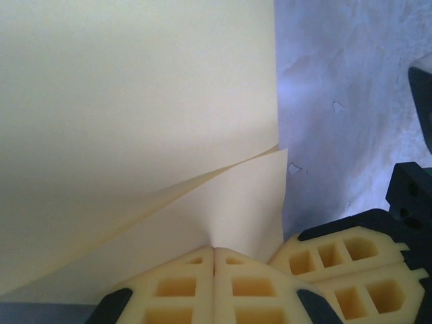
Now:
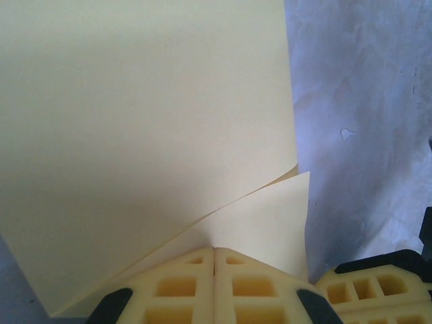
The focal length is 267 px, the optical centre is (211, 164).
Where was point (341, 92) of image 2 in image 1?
[335, 63]
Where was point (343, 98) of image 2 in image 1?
[336, 69]
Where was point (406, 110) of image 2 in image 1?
[389, 97]
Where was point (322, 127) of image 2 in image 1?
[317, 94]
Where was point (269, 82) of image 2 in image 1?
[271, 32]
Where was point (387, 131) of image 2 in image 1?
[372, 114]
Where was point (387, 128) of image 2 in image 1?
[373, 111]
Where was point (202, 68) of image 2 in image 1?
out of view
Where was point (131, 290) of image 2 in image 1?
on the gripper
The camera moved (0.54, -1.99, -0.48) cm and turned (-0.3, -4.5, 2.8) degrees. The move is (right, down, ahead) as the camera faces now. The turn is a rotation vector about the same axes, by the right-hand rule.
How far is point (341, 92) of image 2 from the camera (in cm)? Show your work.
Match in image 1: (335, 63)
Lens distortion: small
Without the rotation = (335, 63) rotated by (0.3, 4.5, -2.8) degrees = (356, 51)
Disparity in y = 51 - 92 = -41 px
Pixels from centre = 51 - 164 = -113 px
Depth = (focal length × move down - pixels from centre × move ahead) / disparity = (267 × (-1.99) - (-113) × (-0.48)) / (-41) = (-531.33 - 54.24) / (-41) = -585.57 / (-41) = 14.3 cm
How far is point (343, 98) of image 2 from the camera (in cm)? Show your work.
Match in image 1: (336, 69)
Lens distortion: small
Without the rotation = (336, 69) rotated by (0.3, 4.5, -2.8) degrees = (358, 57)
Disparity in y = 57 - 98 = -41 px
Pixels from centre = 57 - 164 = -107 px
Depth = (focal length × move down - pixels from centre × move ahead) / disparity = (267 × (-1.99) - (-107) × (-0.48)) / (-41) = (-531.33 - 51.36) / (-41) = -582.69 / (-41) = 14.2 cm
